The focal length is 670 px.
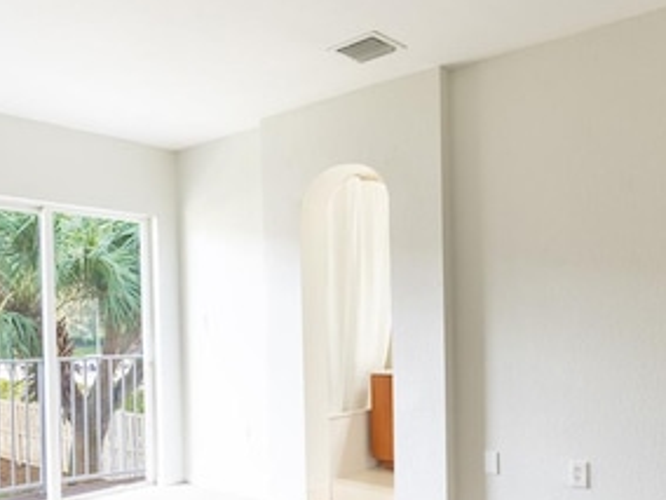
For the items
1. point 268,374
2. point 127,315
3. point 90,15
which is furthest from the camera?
point 127,315

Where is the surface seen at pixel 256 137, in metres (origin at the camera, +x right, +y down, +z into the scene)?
(-0.51, -0.75, 4.84)

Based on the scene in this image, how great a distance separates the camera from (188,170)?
5.33 metres

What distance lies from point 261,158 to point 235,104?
449mm

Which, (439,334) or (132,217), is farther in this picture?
(132,217)

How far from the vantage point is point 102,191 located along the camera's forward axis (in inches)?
195

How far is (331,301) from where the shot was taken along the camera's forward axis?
17.1 feet

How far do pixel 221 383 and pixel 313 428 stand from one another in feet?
3.19

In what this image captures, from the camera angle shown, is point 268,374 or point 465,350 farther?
point 268,374

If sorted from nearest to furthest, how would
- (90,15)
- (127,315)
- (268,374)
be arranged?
(90,15)
(268,374)
(127,315)

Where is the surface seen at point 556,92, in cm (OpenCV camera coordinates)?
(108, -74, 330)

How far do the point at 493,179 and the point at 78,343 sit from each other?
315cm

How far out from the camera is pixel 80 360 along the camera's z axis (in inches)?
191

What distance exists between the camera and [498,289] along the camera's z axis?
3416 millimetres

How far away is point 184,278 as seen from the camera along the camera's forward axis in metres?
5.31

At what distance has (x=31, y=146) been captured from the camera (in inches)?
183

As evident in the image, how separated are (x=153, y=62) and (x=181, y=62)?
14cm

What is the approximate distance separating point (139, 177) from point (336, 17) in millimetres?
2555

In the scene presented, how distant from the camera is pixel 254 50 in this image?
3505mm

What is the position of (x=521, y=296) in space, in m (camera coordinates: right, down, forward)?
(0.95, 0.25, 3.32)

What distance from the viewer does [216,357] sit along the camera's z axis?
4.98 m

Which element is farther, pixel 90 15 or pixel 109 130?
pixel 109 130

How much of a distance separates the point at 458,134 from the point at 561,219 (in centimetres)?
77
